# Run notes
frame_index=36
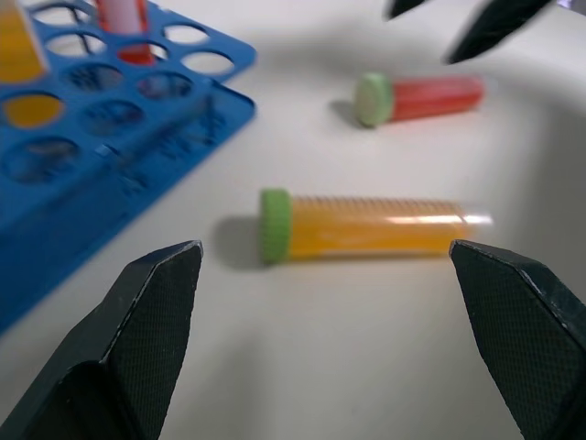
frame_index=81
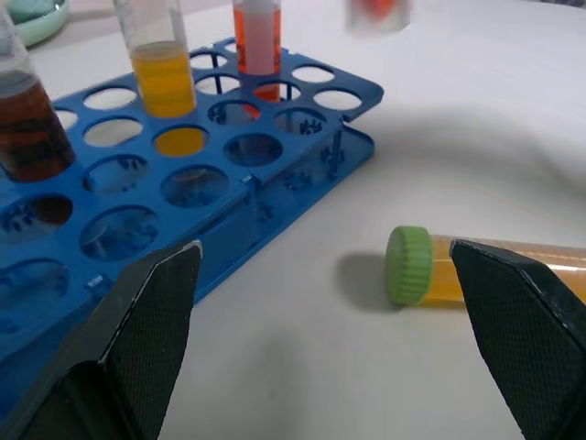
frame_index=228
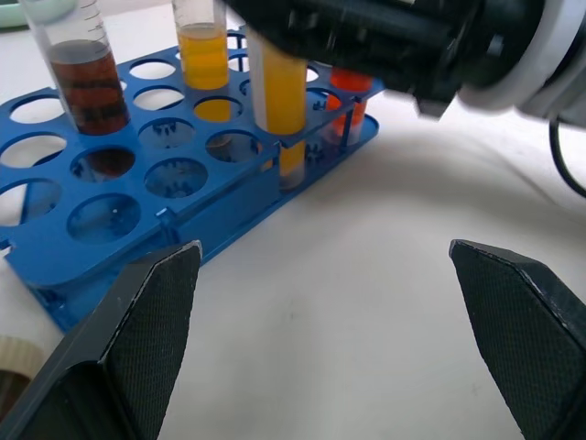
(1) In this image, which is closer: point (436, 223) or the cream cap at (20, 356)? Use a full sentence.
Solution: Comparing point (436, 223) with the cream cap at (20, 356), the nearer to the camera is the cream cap at (20, 356).
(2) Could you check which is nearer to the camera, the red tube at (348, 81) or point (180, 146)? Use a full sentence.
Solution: Looking at the red tube at (348, 81) and point (180, 146), the camera sits closer to point (180, 146).
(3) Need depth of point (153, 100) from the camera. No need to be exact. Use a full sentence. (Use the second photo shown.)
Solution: The depth of point (153, 100) is 19 centimeters.
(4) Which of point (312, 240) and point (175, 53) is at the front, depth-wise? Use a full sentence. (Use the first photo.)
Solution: Looking at point (312, 240) and point (175, 53), what sits nearer the lens is point (312, 240).
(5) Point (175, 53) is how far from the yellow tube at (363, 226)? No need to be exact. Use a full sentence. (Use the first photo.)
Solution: The distance separating the yellow tube at (363, 226) and point (175, 53) is roughly 15 centimeters.
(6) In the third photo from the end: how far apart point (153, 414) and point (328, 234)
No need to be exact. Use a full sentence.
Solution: The distance separating point (153, 414) and point (328, 234) is roughly 11 centimeters.
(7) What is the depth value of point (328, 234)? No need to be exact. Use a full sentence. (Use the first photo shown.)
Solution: The camera sees point (328, 234) at a depth of 17 centimeters.
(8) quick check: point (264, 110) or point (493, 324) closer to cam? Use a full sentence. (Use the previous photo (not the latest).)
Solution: In the comparison between point (264, 110) and point (493, 324), the closer to the camera is point (493, 324).
